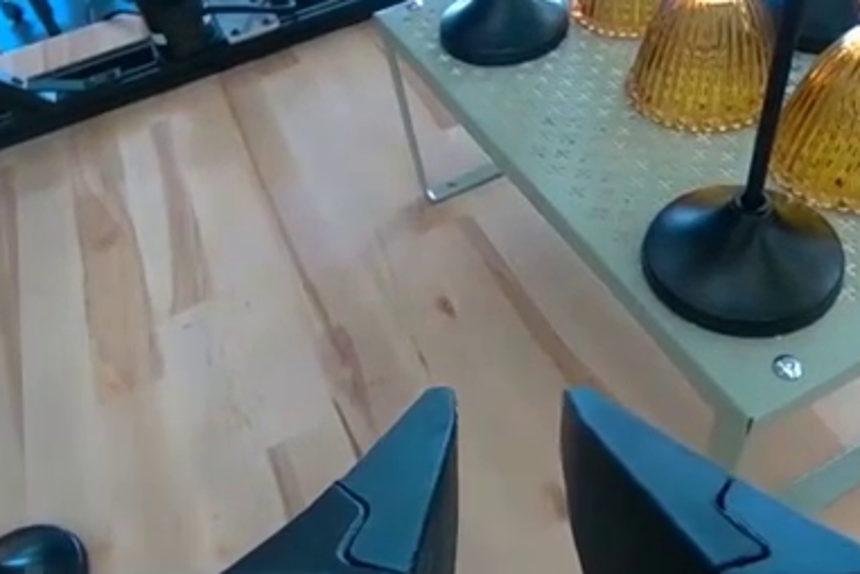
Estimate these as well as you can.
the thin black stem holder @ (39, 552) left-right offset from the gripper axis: 218 mm left
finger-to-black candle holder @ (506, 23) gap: 307 mm
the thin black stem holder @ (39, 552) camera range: 363 mm
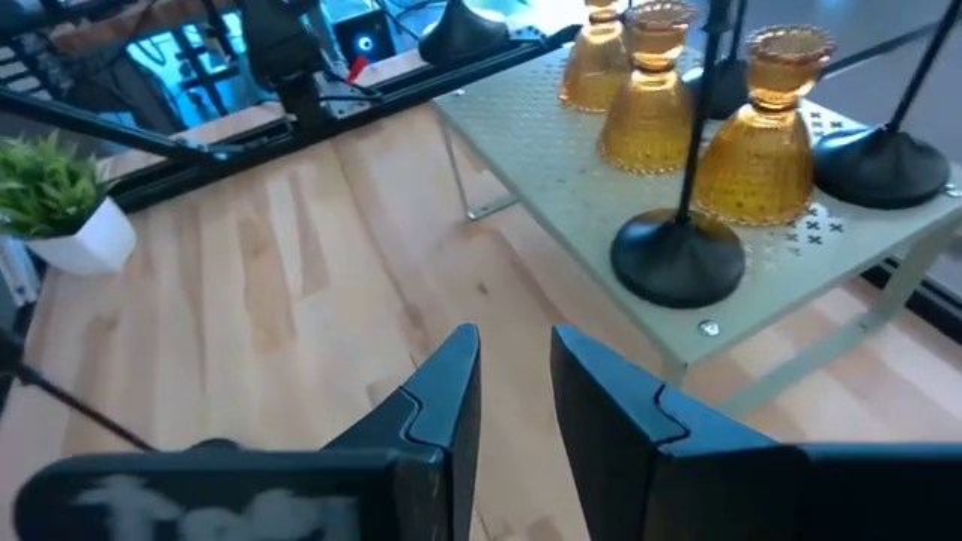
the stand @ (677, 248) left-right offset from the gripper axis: 91 mm right
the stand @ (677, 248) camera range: 250 mm
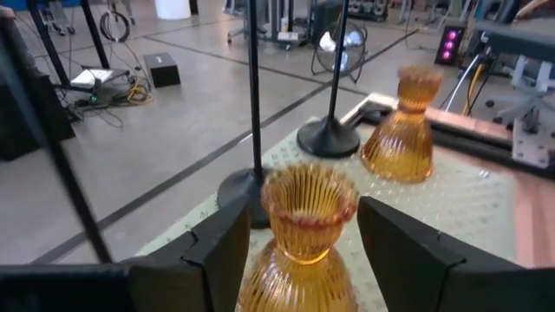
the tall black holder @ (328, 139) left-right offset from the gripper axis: 38 mm right
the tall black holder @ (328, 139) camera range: 286 mm
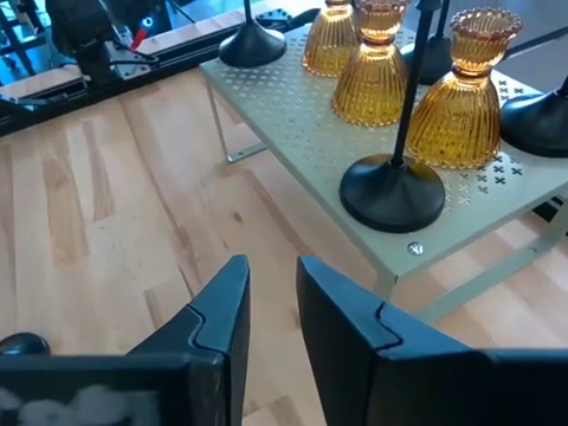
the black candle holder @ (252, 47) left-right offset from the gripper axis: 3 mm left
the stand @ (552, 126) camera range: 265 mm
